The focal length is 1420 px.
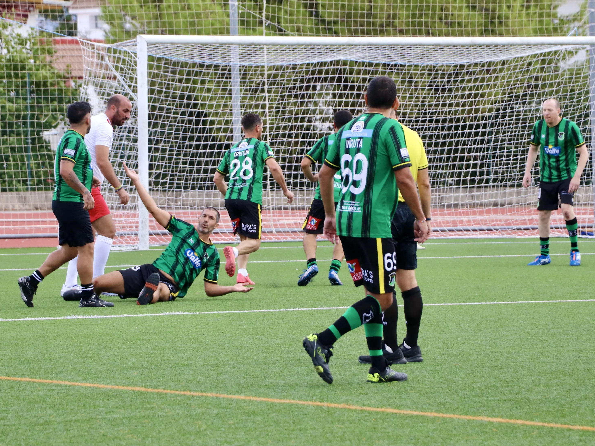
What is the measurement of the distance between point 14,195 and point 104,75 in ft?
29.4

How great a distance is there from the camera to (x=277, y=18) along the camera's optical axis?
1528 inches

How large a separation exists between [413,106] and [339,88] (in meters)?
3.25

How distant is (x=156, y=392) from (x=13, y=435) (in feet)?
4.49

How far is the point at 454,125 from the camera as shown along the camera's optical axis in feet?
95.3

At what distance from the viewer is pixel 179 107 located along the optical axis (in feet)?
93.2

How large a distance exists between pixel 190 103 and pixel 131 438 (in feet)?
76.6

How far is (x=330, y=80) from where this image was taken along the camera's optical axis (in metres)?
34.3

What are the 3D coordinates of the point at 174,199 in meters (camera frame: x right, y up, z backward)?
(-2.53, 0.49, -29.41)

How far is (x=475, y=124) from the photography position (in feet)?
101

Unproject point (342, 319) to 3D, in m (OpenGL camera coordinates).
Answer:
(0.24, -0.53, -7.74)

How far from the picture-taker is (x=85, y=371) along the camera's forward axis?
808 cm

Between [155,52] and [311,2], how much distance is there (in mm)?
13451

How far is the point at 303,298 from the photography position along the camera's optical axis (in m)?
13.7

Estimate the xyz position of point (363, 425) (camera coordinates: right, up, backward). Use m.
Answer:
(0.28, -0.87, -6.12)

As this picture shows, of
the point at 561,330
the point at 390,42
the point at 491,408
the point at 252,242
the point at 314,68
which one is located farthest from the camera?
the point at 314,68

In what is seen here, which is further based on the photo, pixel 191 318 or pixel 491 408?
pixel 191 318

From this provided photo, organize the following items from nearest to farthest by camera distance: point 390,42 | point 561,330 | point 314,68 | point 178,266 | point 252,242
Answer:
point 561,330, point 178,266, point 252,242, point 390,42, point 314,68

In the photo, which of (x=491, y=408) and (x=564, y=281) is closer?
(x=491, y=408)

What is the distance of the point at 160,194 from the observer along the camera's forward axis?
29.1 meters

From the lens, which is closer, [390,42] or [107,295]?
[107,295]

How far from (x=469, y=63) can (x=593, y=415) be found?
21261 millimetres

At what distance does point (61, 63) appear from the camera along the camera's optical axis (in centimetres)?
3969
